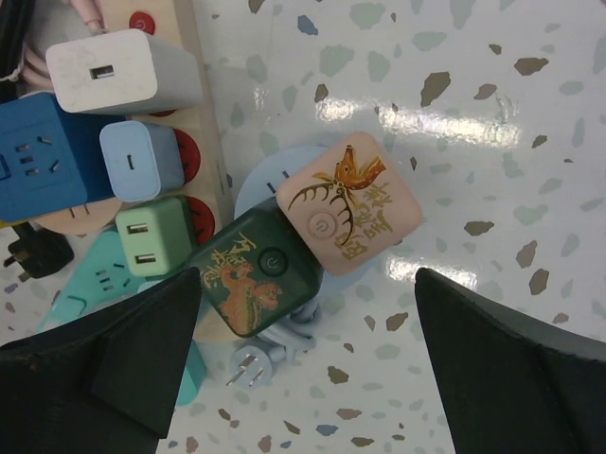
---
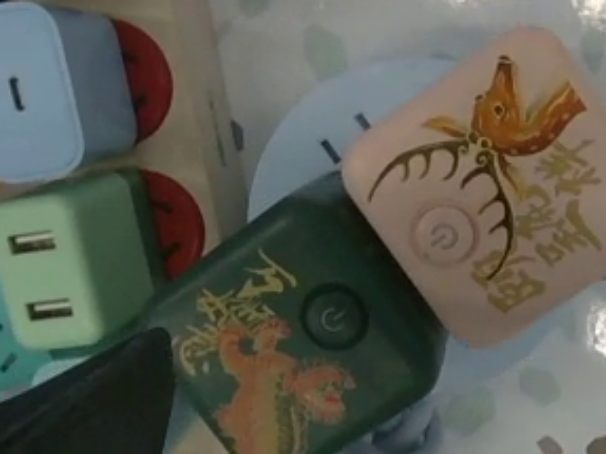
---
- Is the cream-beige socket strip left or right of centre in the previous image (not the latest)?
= left
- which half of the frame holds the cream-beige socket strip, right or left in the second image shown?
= left
